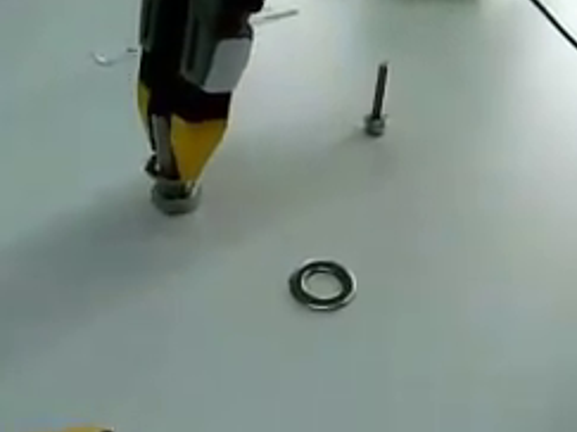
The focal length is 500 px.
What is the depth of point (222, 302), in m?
0.253
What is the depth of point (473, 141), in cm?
41.7
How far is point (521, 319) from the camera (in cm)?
26.4
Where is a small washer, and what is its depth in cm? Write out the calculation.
Position in the image: (309, 269)
Edge pixels: (290, 284), (354, 284)
Size in pixels = 354 - 290 = 64 px
True size: about 3.5 cm
Depth = focal length * true size / size in pixels = 500 * 3.5 / 64 = 27.3 cm
